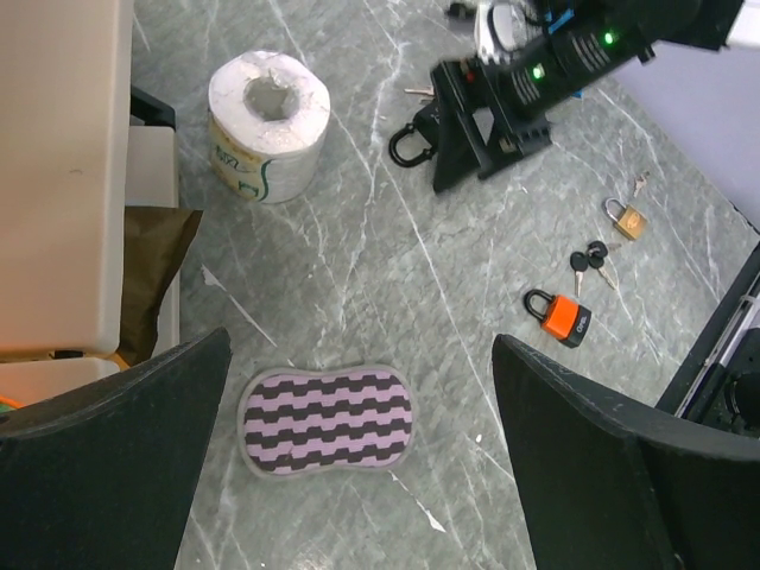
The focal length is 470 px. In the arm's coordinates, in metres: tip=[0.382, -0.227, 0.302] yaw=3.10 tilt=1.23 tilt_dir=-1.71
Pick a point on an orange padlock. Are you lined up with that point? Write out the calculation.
Orange padlock: at (565, 320)
Where the gripper would land if it went straight down: (288, 408)
Gap right in the picture: about 0.283 m
Gap up in the picture: about 0.101 m
Picture right, in the arm's axes = (cos(yaw), sin(yaw)) = (cos(3.10), sin(3.10)) = (-0.999, 0.042)
Picture up, in the arm's axes = (-sin(yaw), cos(yaw)) = (-0.042, -0.999)
Move = gap right * picture right + gap up * picture up = 0.283 * (-0.999, 0.042) + 0.101 * (-0.042, -0.999) = (-0.287, -0.089) m
New position = tip + move = (0.382, -0.227) + (-0.287, -0.089) = (0.095, -0.316) m
Length of the move = sqrt((-0.287)^2 + (-0.089)^2) = 0.300 m
Lined up (within 0.02 m)? 0.300 >= 0.02, so no
